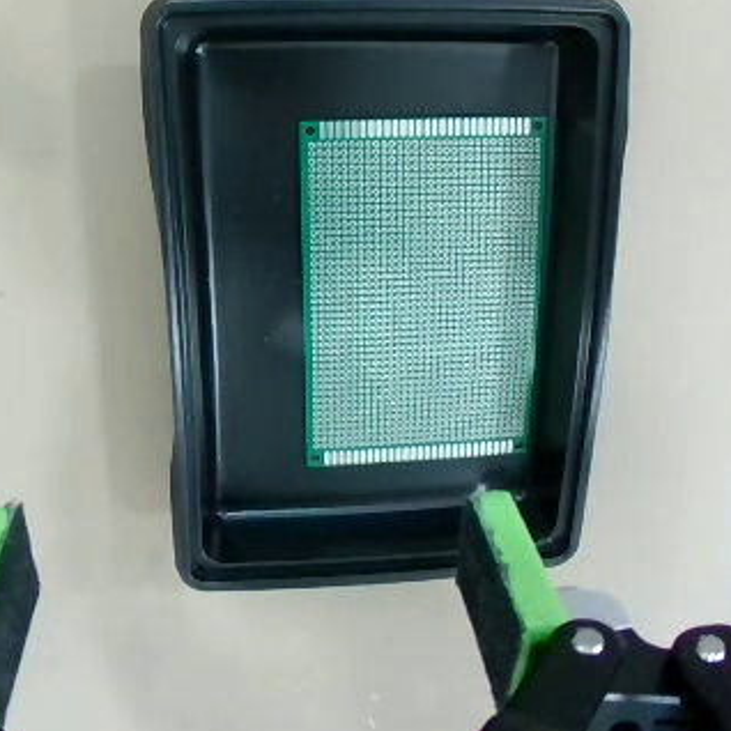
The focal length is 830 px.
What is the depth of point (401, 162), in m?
0.252
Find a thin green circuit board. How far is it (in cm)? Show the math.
Location: (421, 210)
Endpoints: (304, 293), (539, 289)
Size in pixels = √((539 − 304)² + (293 − 289)²) = 235 px
Physical size ≈ 7.9 cm
Depth = focal length × physical size / size in pixels = 830 × 7.9 / 235 = 27.9 cm
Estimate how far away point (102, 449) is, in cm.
28.1
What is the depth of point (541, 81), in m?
0.244
